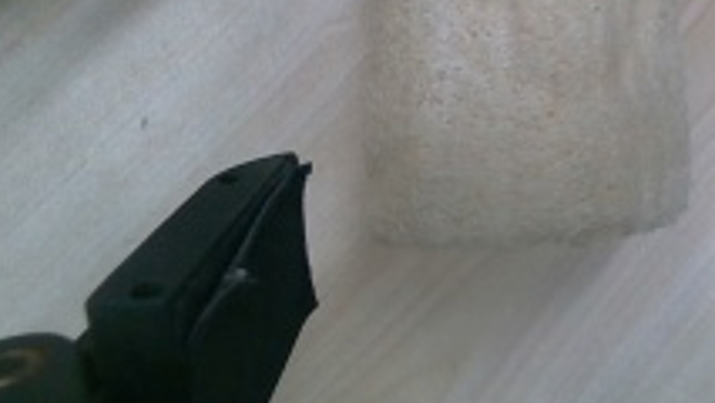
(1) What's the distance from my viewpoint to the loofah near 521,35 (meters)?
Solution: 0.119 m
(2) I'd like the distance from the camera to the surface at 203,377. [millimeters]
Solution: 72 mm
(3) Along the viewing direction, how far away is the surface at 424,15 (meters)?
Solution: 0.126 m
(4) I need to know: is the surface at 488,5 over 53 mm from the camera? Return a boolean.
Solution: true
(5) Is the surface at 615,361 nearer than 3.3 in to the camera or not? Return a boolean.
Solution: false
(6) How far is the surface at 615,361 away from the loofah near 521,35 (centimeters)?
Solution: 10.5 cm
